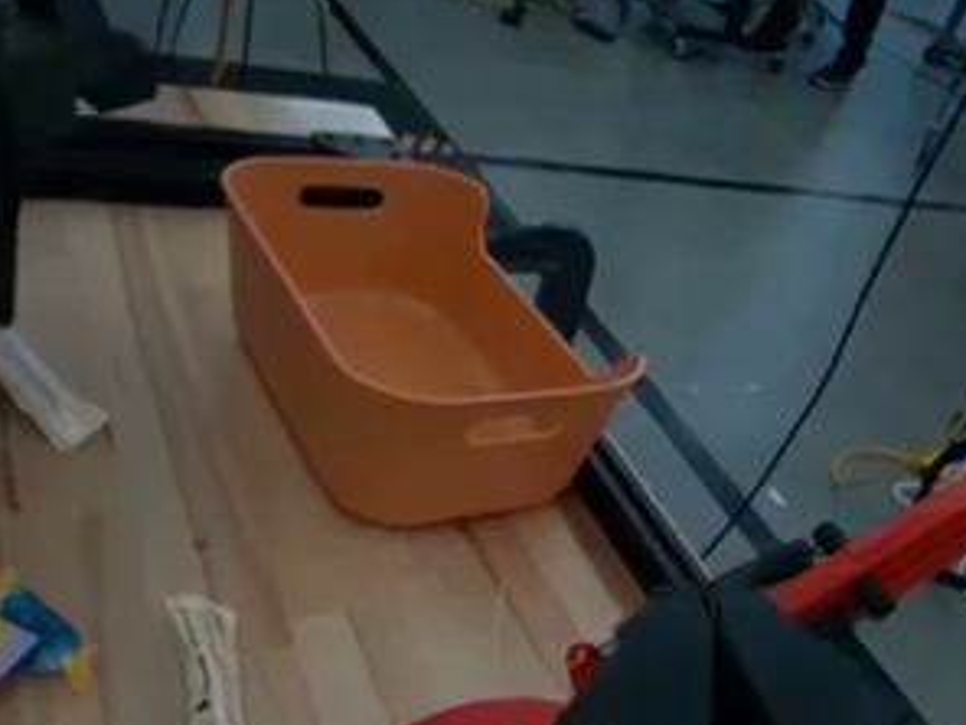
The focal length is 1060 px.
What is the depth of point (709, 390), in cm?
238.7
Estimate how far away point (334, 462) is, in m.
0.44
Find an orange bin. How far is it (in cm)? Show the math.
Position in the image: (354, 240)
Endpoints: (242, 165), (550, 498)
Size in the image = √((550 − 242)² + (498 − 165)²) = 454 px
Real size ≈ 22.0 cm
Distance = focal length × real size ÷ size in the image = 1060 × 22.0 ÷ 454 = 51.4 cm
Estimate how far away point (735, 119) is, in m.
4.14
